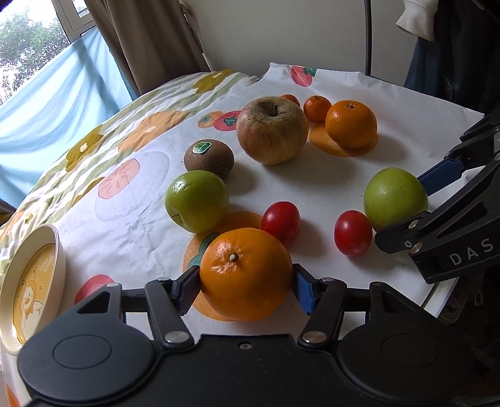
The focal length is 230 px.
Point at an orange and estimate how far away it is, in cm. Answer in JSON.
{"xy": [245, 267], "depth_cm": 12.3}
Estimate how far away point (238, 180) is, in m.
0.24
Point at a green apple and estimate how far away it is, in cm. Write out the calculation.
Pixel: (197, 198)
Edges: (171, 183), (223, 217)
Size in the image = sqrt((223 - 171)^2 + (217 - 183)^2) = 62 px
True size ≈ 5.3 cm
Distance from the camera = focal length * true size / size in the image = 230 * 5.3 / 62 = 19.7 cm
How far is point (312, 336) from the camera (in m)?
0.06
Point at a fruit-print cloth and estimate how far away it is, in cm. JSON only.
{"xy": [118, 234], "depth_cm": 24.0}
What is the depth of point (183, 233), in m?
0.22
